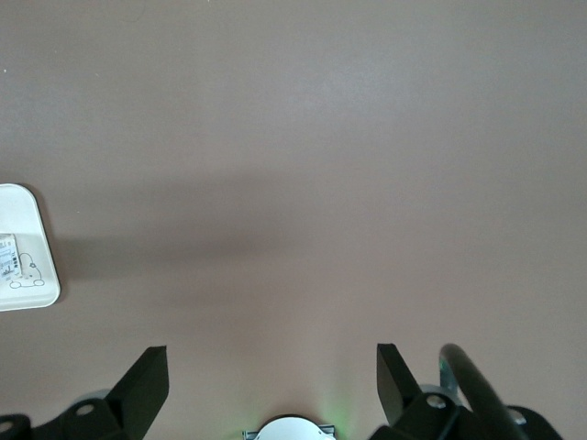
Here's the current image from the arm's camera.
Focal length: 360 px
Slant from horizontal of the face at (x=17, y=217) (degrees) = 1
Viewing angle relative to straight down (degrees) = 15
